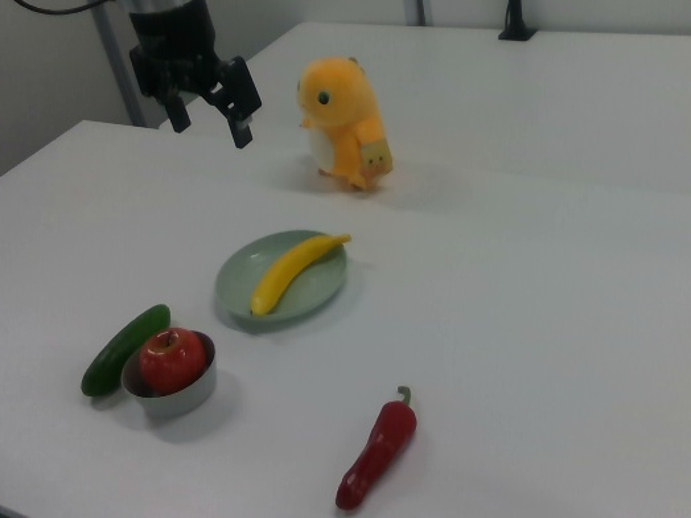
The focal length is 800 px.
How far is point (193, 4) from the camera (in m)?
0.791
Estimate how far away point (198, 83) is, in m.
0.826
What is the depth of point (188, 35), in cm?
78.8
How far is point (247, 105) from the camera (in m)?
0.830
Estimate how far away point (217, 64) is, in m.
0.814
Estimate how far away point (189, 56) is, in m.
0.799
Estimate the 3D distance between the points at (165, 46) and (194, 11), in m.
0.045
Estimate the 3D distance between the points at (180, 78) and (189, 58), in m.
0.037
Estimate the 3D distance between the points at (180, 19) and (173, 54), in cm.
3.8
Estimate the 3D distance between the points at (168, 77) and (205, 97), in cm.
4.7
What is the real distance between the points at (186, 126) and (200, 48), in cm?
14.3
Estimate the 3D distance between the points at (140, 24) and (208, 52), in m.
0.069
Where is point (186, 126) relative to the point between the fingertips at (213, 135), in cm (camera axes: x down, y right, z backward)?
-1.2, -3.6, -2.2
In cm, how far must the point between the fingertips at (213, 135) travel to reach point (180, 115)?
4.7
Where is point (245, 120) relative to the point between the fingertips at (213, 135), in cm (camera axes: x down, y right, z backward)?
-1.2, 4.4, 4.2
